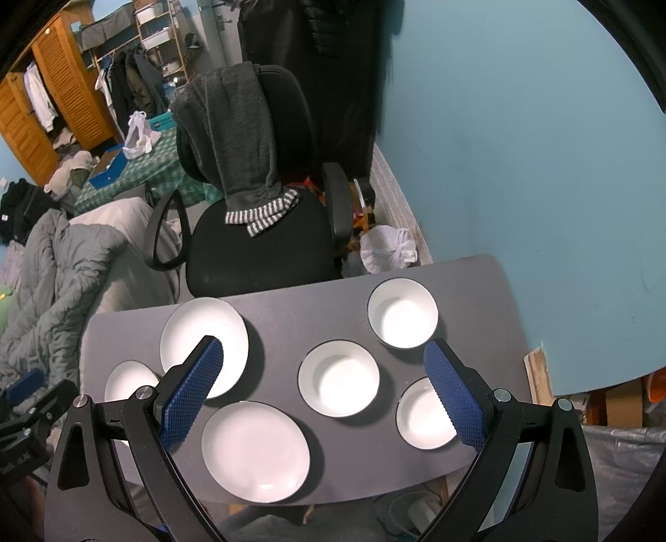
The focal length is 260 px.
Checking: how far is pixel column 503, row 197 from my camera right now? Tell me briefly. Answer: The z-distance from the camera to pixel column 503, row 197 is 40.3 centimetres.
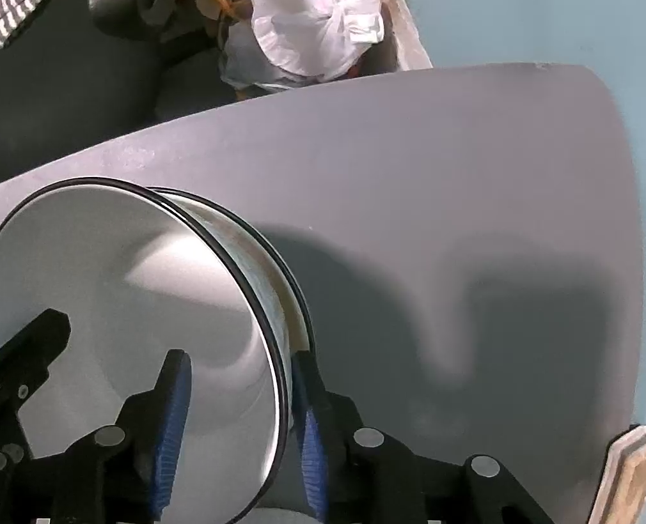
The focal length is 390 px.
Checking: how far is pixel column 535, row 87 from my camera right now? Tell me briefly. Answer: The z-distance from the camera to pixel column 535, row 87 is 17.6 centimetres.
